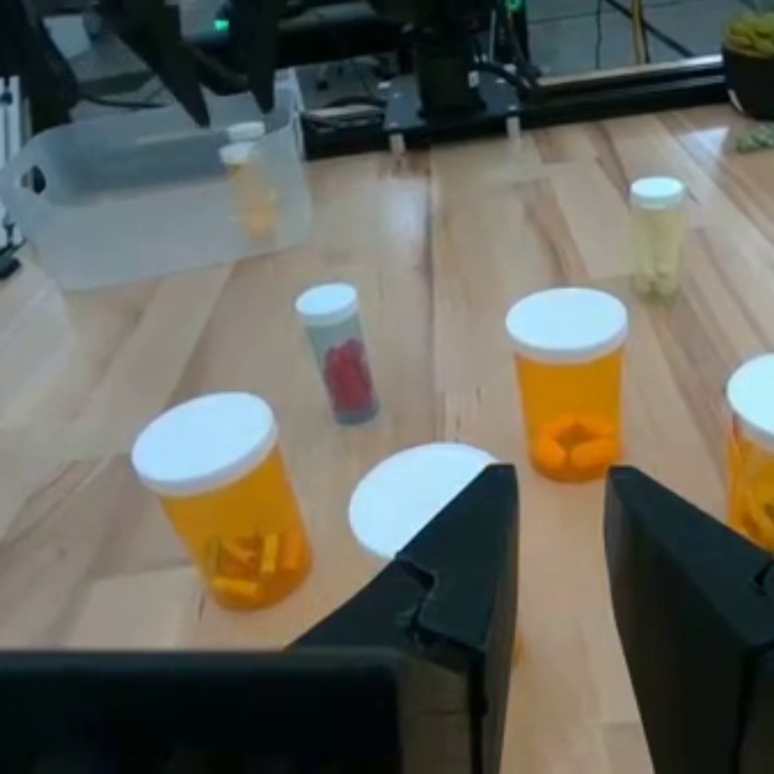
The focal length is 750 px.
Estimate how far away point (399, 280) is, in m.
0.471
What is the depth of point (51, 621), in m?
0.263
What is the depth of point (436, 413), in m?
0.348
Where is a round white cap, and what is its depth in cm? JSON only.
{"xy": [420, 477], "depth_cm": 20.8}
